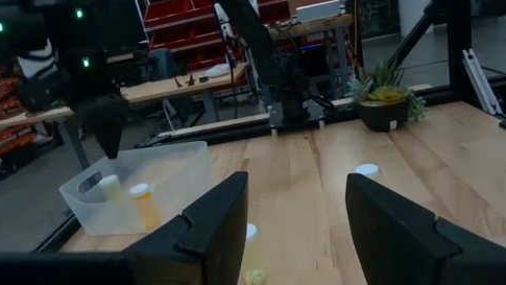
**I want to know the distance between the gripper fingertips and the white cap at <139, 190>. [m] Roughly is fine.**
0.41 meters

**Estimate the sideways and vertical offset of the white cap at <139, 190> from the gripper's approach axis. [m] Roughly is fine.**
left 0.20 meters and down 0.18 meters

